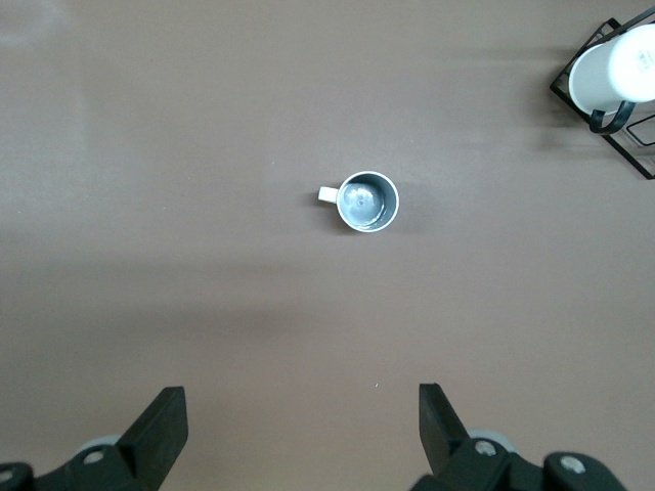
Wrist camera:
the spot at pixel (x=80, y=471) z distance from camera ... 0.098m.
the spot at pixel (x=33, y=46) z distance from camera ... 0.591m.
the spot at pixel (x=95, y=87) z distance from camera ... 0.599m.
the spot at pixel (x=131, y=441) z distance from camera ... 0.114m.
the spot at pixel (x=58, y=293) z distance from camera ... 0.630m.
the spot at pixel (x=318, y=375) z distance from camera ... 0.648m.
